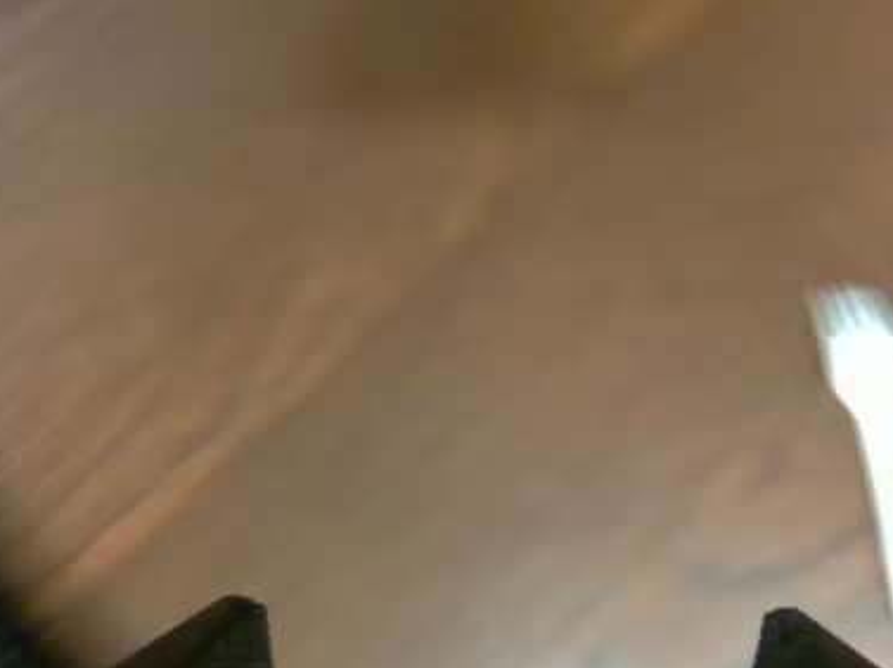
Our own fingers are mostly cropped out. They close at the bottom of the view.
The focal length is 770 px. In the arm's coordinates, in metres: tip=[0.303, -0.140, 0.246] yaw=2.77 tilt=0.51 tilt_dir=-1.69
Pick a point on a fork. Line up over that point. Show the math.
Fork: pixel (863, 344)
Where the gripper would land: (589, 491)
Gap right in the image ~ 0.119 m
Gap up in the image ~ 0.064 m
Image right, in the arm's axes = (cos(yaw), sin(yaw)) = (cos(2.77), sin(2.77)) = (-0.932, 0.363)
Image up, in the arm's axes = (-sin(yaw), cos(yaw)) = (-0.363, -0.932)
Move = gap right * image right + gap up * image up = 0.119 * (-0.932, 0.363) + 0.064 * (-0.363, -0.932) = (-0.134, -0.016) m
New position = tip + move = (0.303, -0.140) + (-0.134, -0.016) = (0.169, -0.156) m
Distance to move = sqrt((-0.134)**2 + (-0.016)**2) = 0.135 m
Already lined up (within 0.02 m)? 0.135 >= 0.02, so no
